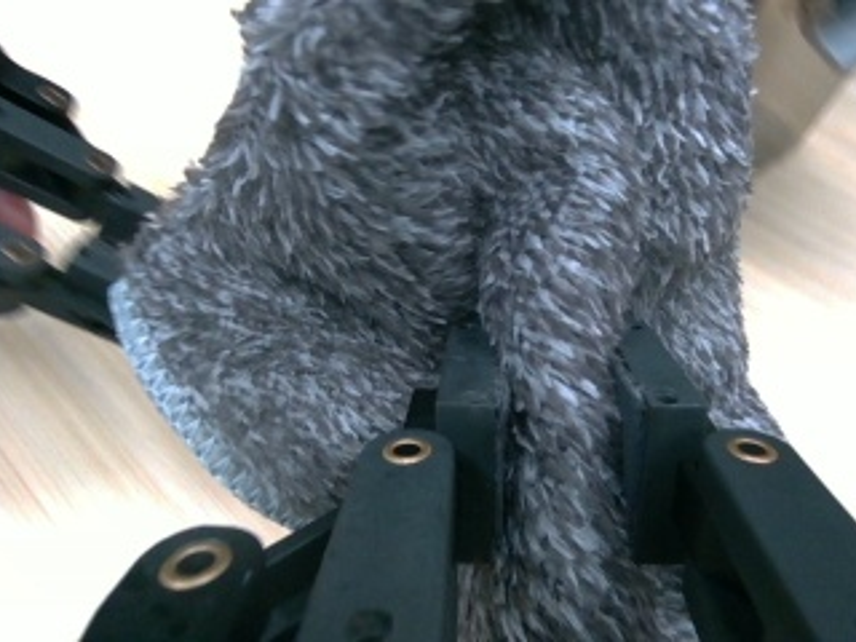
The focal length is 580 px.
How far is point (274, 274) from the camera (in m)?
0.098
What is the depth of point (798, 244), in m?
0.260
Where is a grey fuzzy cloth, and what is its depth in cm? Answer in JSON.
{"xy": [480, 153], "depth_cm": 9.2}
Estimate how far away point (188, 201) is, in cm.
9.4
